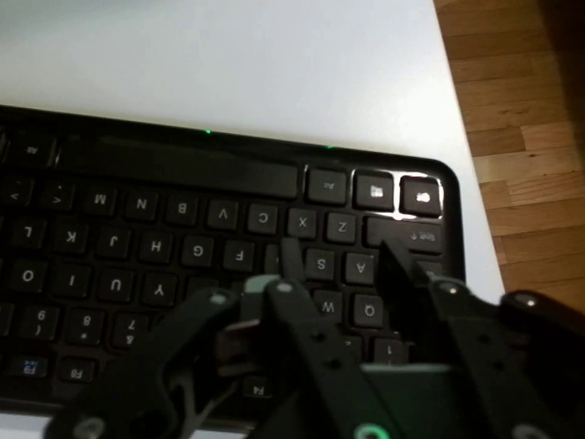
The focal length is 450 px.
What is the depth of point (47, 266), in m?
0.20
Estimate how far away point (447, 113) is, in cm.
24.7
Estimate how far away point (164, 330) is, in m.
0.11
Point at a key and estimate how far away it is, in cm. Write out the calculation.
Position in the image: (361, 266)
Edge pixels: (358, 284), (360, 253)
Apparent size = √((360 − 358)² + (284 − 253)²) = 31 px
Real size ≈ 1.4 cm
Depth = focal length × real size ÷ apparent size = 450 × 1.4 ÷ 31 = 20.3 cm
